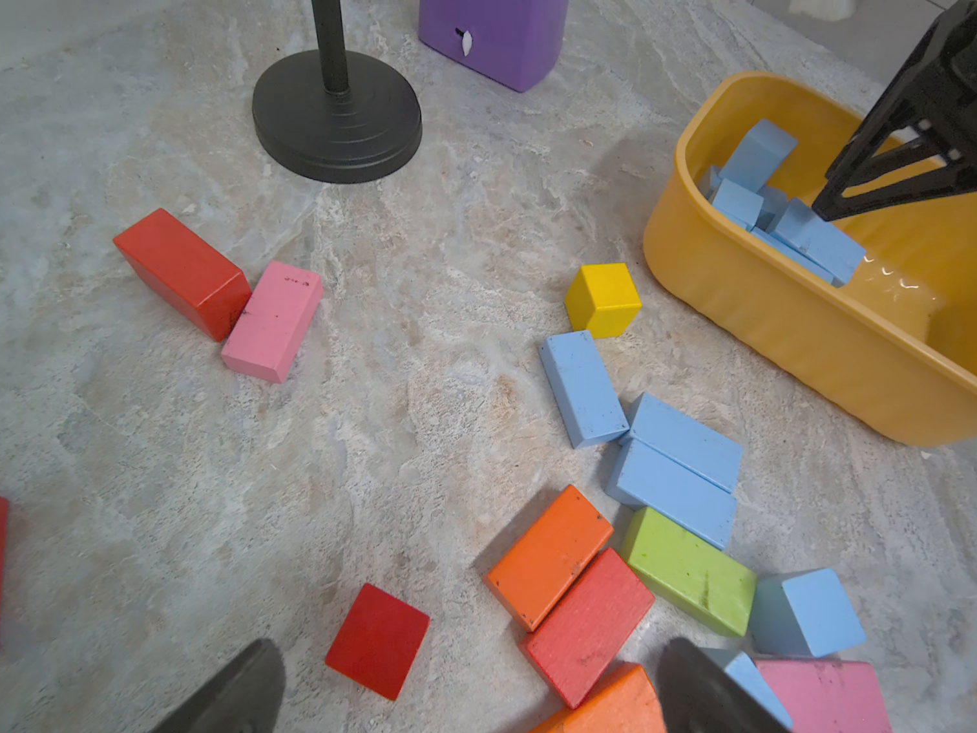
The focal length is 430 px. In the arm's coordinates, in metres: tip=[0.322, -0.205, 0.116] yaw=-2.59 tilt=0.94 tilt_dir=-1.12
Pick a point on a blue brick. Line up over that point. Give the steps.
Blue brick: pixel (652, 480)
Spot straight below the gripper: (444, 644)
Gap right in the image ≈ 0.099 m
Gap up in the image ≈ 0.066 m
Image right, in the arm's axes = (cos(yaw), sin(yaw)) = (cos(-2.59), sin(-2.59)) = (-0.852, -0.524)
Image up, in the arm's axes = (-sin(yaw), cos(yaw)) = (0.524, -0.852)
Move = gap right × image right + gap up × image up = 0.099 × (-0.852, -0.524) + 0.066 × (0.524, -0.852) = (-0.050, -0.108) m
New position = tip + move = (0.322, -0.205) + (-0.050, -0.108) = (0.272, -0.313) m
Distance to move = √((-0.050)² + (-0.108)²) = 0.119 m
Lined up already (within 0.02 m)? 0.119 ≥ 0.02, so no
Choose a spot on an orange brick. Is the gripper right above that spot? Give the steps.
Orange brick: pixel (545, 561)
Spot straight below the gripper: (444, 644)
Gap right in the image ≈ 0.042 m
Gap up in the image ≈ 0.030 m
Image right, in the arm's axes = (cos(yaw), sin(yaw)) = (cos(-2.59), sin(-2.59)) = (-0.852, -0.524)
Image up, in the arm's axes = (-sin(yaw), cos(yaw)) = (0.524, -0.852)
Move = gap right × image right + gap up × image up = 0.042 × (-0.852, -0.524) + 0.030 × (0.524, -0.852) = (-0.020, -0.048) m
New position = tip + move = (0.322, -0.205) + (-0.020, -0.048) = (0.302, -0.253) m
Distance to move = √((-0.020)² + (-0.048)²) = 0.052 m
Lined up (within 0.02 m)? 0.052 ≥ 0.02, so no
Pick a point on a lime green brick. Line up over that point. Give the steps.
Lime green brick: pixel (687, 572)
Spot straight below the gripper: (444, 644)
Gap right in the image ≈ 0.109 m
Gap up in the image ≈ 0.026 m
Image right, in the arm's axes = (cos(yaw), sin(yaw)) = (cos(-2.59), sin(-2.59)) = (-0.852, -0.524)
Image up, in the arm's axes = (-sin(yaw), cos(yaw)) = (0.524, -0.852)
Move = gap right × image right + gap up × image up = 0.109 × (-0.852, -0.524) + 0.026 × (0.524, -0.852) = (-0.079, -0.079) m
New position = tip + move = (0.322, -0.205) + (-0.079, -0.079) = (0.243, -0.284) m
Distance to move = √((-0.079)² + (-0.079)²) = 0.112 m
Lined up already (within 0.02 m)? 0.112 ≥ 0.02, so no
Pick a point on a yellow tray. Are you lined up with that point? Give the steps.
Yellow tray: pixel (924, 370)
Spot straight below the gripper: (444, 644)
Gap right in the image ≈ 0.228 m
Gap up in the image ≈ 0.110 m
Image right, in the arm's axes = (cos(yaw), sin(yaw)) = (cos(-2.59), sin(-2.59)) = (-0.852, -0.524)
Image up, in the arm's axes = (-sin(yaw), cos(yaw)) = (0.524, -0.852)
Move = gap right × image right + gap up × image up = 0.228 × (-0.852, -0.524) + 0.110 × (0.524, -0.852) = (-0.137, -0.213) m
New position = tip + move = (0.322, -0.205) + (-0.137, -0.213) = (0.185, -0.418) m
Distance to move = √((-0.137)² + (-0.213)²) = 0.253 m
Lined up (within 0.02 m)? 0.253 ≥ 0.02, so no
